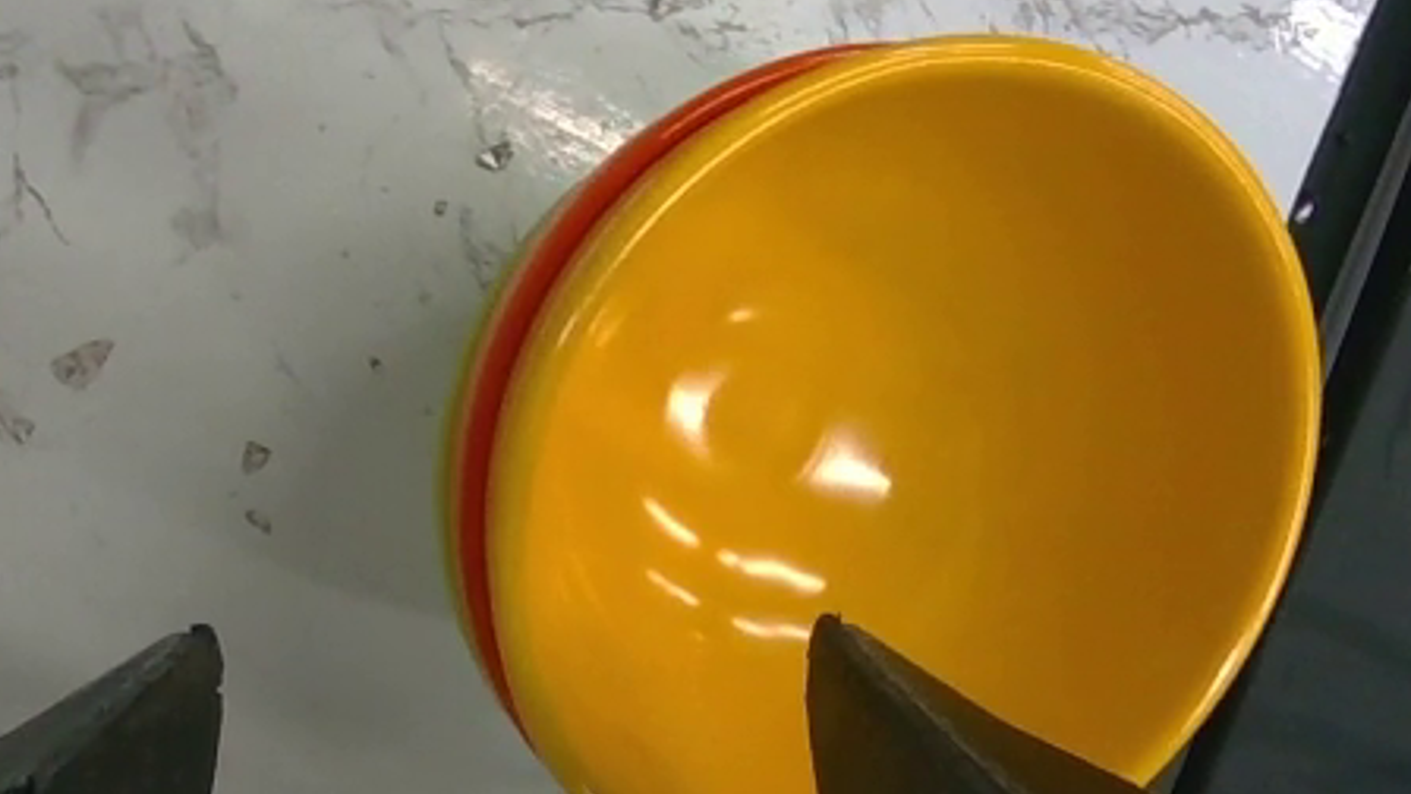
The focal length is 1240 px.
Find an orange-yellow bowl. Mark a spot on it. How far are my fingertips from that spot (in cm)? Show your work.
Where the fingertips would meet: pixel (511, 657), depth ≈ 14.9 cm
Orange-yellow bowl: pixel (936, 357), depth ≈ 18.4 cm
Forward = object depth - fingertip depth = 18.4 - 14.9 = 3.5 cm
Right of the fingertips ≈ 6.3 cm
Down from the fingertips ≈ -4.0 cm
Distance = sqrt(forward^2 + right^2 + down^2) = sqrt(3.5^2 + 6.3^2 + (-4.0)^2) = 8.2 cm
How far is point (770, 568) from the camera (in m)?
0.184
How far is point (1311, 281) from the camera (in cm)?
27.2
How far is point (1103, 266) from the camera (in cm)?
16.4
